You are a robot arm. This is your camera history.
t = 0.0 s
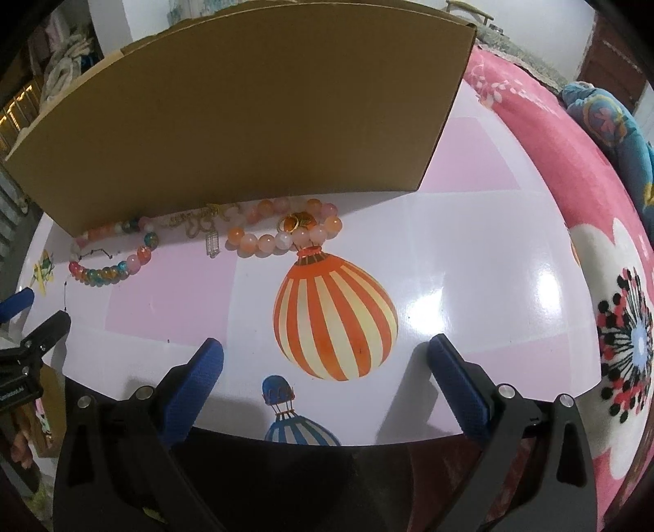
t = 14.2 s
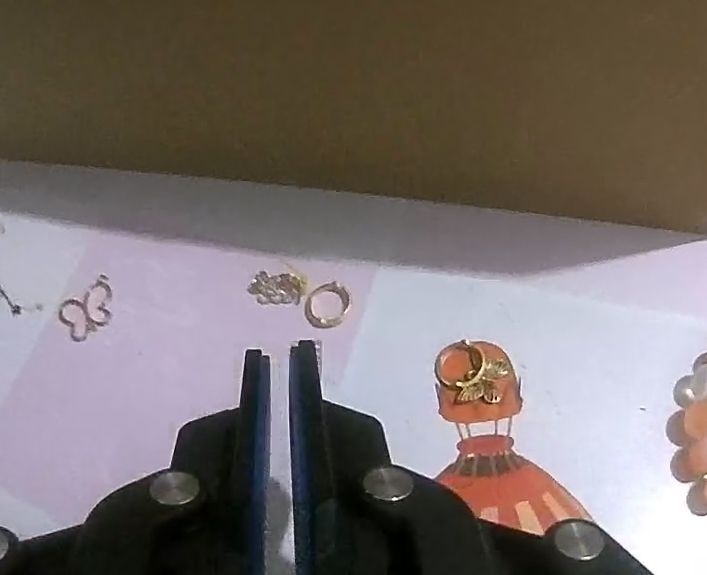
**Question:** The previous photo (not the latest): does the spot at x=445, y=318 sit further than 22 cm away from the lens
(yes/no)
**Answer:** no

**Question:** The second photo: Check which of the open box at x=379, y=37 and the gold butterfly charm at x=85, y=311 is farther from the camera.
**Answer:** Of the open box at x=379, y=37 and the gold butterfly charm at x=85, y=311, the one farther from the camera is the gold butterfly charm.

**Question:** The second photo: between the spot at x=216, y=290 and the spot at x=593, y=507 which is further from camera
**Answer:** Between the spot at x=216, y=290 and the spot at x=593, y=507, the object deeper in the scene is the spot at x=216, y=290.

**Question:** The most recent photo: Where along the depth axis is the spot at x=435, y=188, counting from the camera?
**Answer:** Measured from the camera, the spot at x=435, y=188 is 17.5 cm away.

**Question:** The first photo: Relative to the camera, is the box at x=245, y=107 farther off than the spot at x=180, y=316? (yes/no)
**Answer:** no

